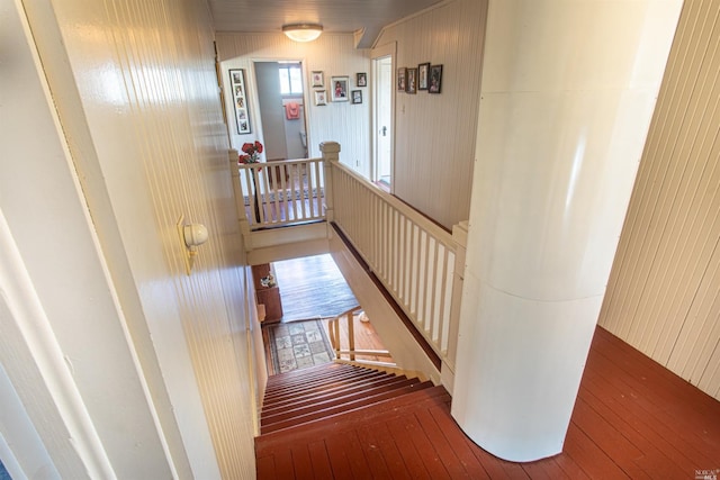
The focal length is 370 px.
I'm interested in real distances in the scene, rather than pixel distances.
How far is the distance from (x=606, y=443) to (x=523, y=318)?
81 cm

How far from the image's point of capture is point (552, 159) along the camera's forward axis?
1071mm

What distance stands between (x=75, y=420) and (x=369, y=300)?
287cm

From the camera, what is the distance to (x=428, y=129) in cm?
416

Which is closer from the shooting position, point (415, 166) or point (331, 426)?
point (331, 426)

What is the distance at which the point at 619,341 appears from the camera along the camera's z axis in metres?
2.17

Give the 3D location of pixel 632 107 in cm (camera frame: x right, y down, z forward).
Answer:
(74, -36, 101)

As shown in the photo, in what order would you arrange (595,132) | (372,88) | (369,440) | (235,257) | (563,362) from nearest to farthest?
(595,132)
(563,362)
(369,440)
(235,257)
(372,88)

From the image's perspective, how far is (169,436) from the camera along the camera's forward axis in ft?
1.71

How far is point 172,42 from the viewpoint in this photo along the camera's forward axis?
1057 mm

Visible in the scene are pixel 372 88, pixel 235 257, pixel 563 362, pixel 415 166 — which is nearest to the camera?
pixel 563 362

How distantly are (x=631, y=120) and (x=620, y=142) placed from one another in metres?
0.06

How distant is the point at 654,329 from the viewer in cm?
198

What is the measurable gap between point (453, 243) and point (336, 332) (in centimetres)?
285

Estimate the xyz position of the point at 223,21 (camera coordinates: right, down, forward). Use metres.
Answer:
(-1.55, -2.48, 4.20)

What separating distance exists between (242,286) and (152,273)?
280 centimetres

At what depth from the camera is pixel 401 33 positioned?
447 cm

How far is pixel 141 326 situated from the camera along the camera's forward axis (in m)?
0.45

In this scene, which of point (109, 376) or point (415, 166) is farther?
point (415, 166)

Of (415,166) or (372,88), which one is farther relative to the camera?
(372,88)

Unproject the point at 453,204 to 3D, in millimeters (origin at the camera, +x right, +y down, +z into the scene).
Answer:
(966, -370, 3799)

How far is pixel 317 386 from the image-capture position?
125 inches

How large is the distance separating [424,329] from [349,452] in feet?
2.81
